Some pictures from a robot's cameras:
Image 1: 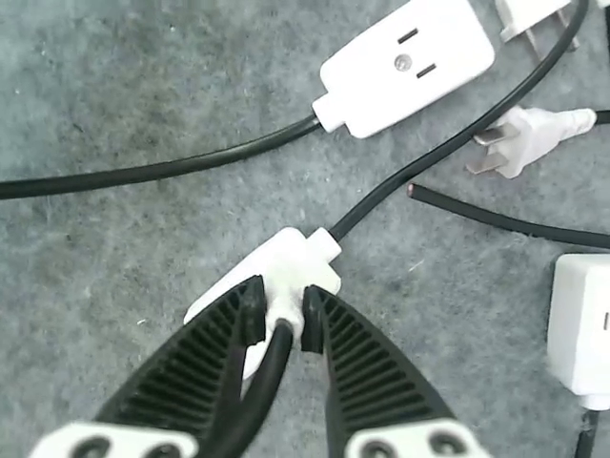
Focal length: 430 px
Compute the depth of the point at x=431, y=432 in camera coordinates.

In camera coordinates, the point at x=431, y=432 has a depth of 7.7 cm.

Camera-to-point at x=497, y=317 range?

The z-distance from the camera to the point at x=497, y=317 is 15.9 cm.

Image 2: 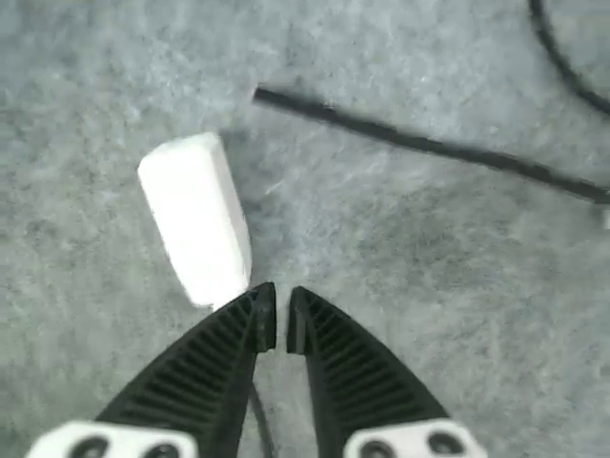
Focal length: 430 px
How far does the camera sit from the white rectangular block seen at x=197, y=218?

The distance between the lens and the white rectangular block seen at x=197, y=218 is 13.8 cm.

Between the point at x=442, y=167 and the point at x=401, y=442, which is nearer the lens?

Between the point at x=401, y=442 and the point at x=442, y=167, the one that comes first in depth is the point at x=401, y=442.

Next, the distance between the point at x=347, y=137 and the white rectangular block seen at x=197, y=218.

A straight line from the point at x=347, y=137 to the white rectangular block seen at x=197, y=218 would be 5.7 cm long.

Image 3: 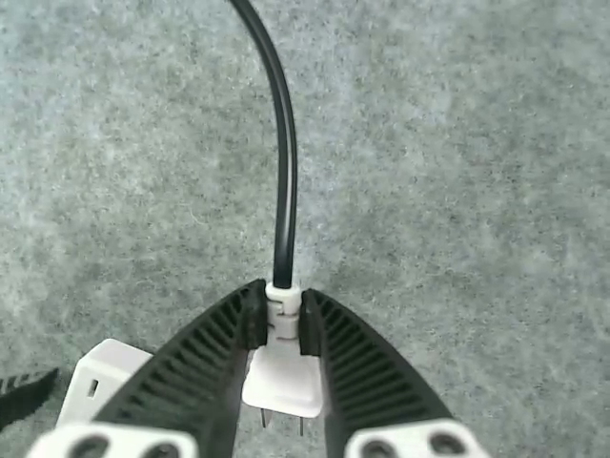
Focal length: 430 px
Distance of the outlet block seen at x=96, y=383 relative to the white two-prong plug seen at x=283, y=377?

The real-world distance between the white two-prong plug seen at x=283, y=377 and the outlet block seen at x=96, y=383 is approximately 6.8 cm.

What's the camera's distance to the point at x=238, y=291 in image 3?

The depth at the point at x=238, y=291 in image 3 is 11.7 cm.

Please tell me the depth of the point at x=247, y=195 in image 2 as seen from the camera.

In camera coordinates, the point at x=247, y=195 in image 2 has a depth of 15.5 cm.

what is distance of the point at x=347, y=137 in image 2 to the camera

The point at x=347, y=137 in image 2 appears at a camera distance of 14.9 cm.

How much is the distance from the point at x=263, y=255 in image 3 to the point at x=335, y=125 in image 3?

The point at x=263, y=255 in image 3 and the point at x=335, y=125 in image 3 sit about 6.0 cm from each other.

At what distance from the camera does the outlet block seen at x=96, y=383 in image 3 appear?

From where the picture was taken, the outlet block seen at x=96, y=383 in image 3 is about 14.7 cm away.

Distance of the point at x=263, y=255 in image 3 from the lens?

From where the picture was taken, the point at x=263, y=255 in image 3 is about 17.2 cm away.

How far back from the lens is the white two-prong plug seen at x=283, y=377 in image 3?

The z-distance from the camera to the white two-prong plug seen at x=283, y=377 in image 3 is 12.8 cm.

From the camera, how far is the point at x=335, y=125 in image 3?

The point at x=335, y=125 in image 3 has a depth from the camera of 17.3 cm.

